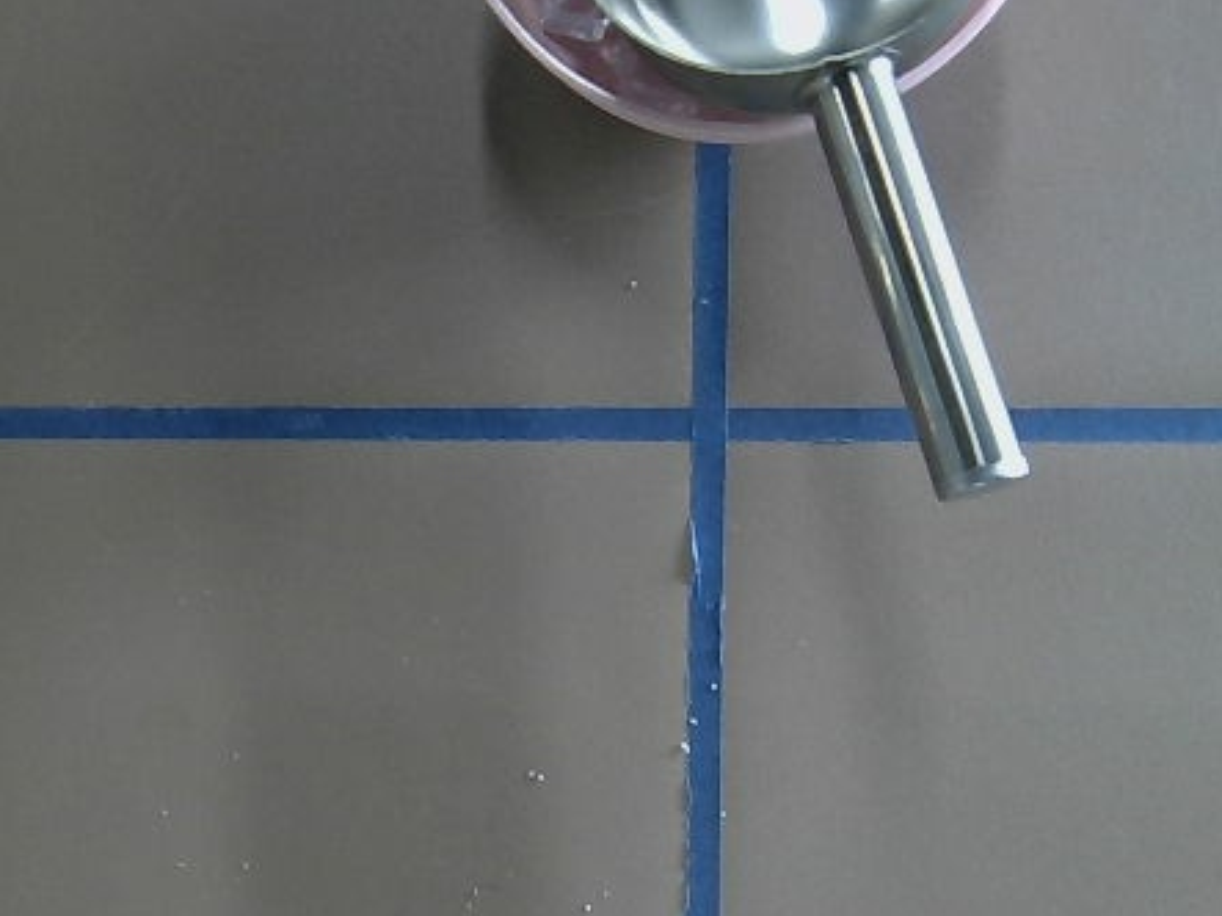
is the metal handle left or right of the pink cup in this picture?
Right.
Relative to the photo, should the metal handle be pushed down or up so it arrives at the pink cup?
Up.
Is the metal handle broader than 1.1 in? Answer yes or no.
No.
